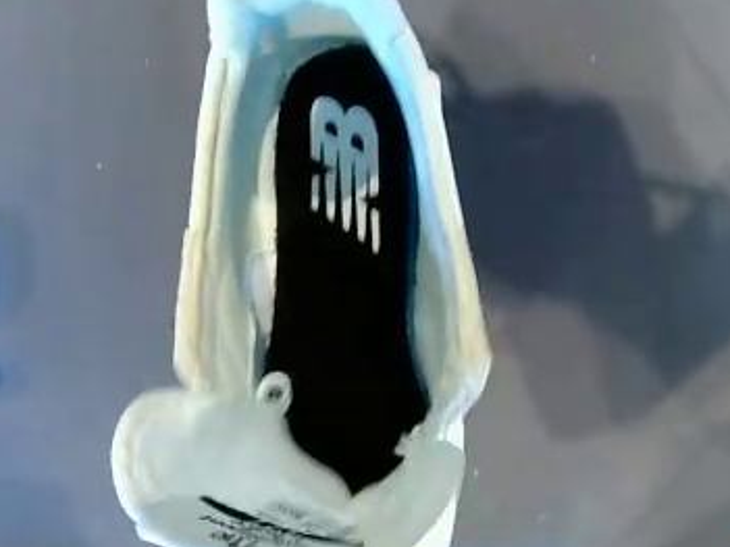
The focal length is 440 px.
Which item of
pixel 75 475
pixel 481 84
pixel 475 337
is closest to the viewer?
pixel 475 337

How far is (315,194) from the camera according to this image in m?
0.165

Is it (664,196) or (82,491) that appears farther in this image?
(82,491)

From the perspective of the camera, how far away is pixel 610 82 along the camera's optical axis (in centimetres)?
19.7

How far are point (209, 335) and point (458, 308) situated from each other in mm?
67

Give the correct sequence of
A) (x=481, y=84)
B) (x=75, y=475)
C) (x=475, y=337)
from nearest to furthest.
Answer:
(x=475, y=337) → (x=481, y=84) → (x=75, y=475)

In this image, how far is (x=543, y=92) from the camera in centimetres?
19.9

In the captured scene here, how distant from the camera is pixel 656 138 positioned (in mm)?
198

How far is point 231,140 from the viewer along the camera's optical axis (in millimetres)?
132

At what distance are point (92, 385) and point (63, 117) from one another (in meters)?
0.166

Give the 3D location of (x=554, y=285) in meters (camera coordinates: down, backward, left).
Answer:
(0.003, -0.208, -0.095)

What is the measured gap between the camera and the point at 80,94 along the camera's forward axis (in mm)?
205

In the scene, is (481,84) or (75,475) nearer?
(481,84)

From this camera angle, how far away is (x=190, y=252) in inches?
4.70

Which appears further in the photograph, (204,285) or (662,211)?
(662,211)

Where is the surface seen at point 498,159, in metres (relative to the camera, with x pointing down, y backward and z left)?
(-0.058, -0.203, -0.064)

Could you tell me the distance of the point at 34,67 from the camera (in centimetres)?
20.3

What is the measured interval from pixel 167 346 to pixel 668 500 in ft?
1.095

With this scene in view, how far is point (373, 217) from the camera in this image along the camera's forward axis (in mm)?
163

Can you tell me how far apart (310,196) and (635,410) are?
0.691 ft

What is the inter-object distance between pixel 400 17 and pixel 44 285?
0.792ft

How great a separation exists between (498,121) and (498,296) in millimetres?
87

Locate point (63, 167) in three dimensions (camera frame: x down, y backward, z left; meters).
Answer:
(-0.072, -0.210, 0.172)
